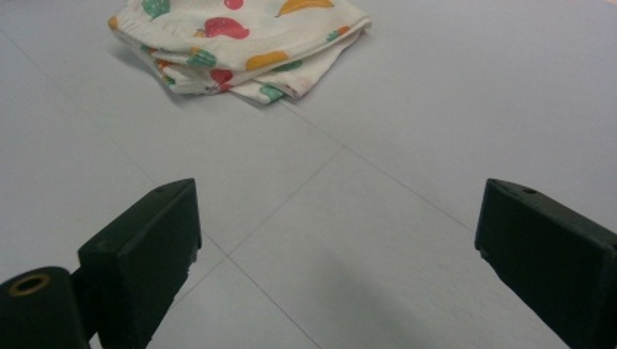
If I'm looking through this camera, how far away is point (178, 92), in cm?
20.9
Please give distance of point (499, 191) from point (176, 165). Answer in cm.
16.2
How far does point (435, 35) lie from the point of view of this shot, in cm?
26.0
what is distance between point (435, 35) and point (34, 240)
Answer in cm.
30.2
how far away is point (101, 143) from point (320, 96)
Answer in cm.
14.1
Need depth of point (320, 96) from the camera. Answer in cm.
21.6
